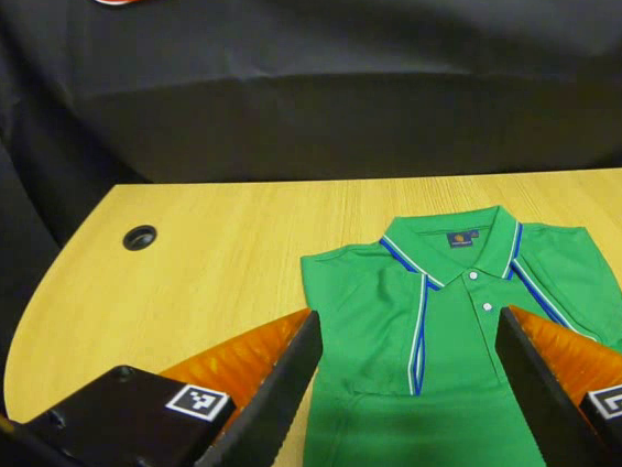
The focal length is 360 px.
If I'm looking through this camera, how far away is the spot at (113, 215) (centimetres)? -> Roughly 49.9 cm.
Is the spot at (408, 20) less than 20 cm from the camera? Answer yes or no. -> No.
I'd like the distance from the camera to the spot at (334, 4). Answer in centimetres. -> Roughly 33.6 cm.
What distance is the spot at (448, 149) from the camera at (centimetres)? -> Roughly 45.8 cm.
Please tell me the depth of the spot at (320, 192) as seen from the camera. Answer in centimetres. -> Roughly 49.3 cm.
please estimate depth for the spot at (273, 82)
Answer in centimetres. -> Roughly 41.8 cm.
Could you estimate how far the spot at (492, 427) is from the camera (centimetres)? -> Roughly 20.1 cm.
